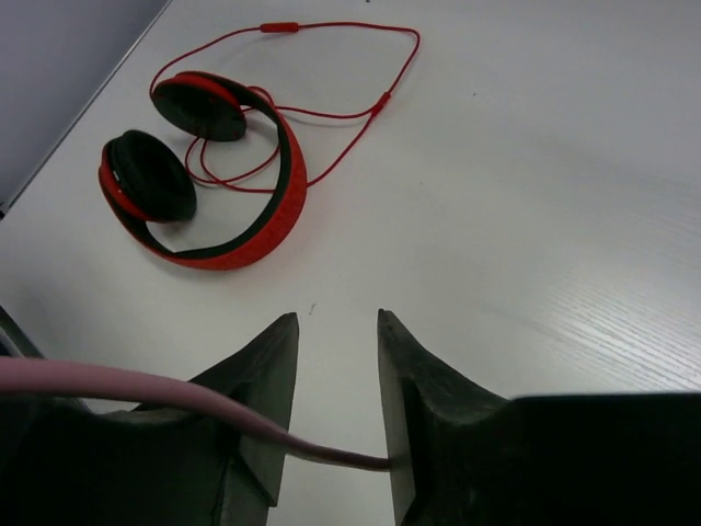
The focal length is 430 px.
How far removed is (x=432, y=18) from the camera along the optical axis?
16.23 inches

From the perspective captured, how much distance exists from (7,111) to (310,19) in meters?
0.400

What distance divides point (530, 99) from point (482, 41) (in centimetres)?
8.0

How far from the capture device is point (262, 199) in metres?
0.401

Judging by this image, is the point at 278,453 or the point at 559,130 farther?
the point at 559,130

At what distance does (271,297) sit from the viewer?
36.5cm

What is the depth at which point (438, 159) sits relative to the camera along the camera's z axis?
35.8cm

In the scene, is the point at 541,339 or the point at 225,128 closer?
the point at 541,339

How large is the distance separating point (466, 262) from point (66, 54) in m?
0.580

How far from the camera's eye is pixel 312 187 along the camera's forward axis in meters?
0.389

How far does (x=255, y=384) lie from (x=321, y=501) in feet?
0.828

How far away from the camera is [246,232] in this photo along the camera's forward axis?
351mm

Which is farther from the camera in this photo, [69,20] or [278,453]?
[69,20]

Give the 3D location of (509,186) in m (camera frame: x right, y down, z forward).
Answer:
(0.120, -0.061, 0.330)

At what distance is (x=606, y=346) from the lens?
0.897 feet

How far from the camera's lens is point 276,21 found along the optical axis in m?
0.482

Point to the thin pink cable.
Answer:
[164,389]

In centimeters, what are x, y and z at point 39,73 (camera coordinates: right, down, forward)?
(-39.8, -24.4, 54.4)
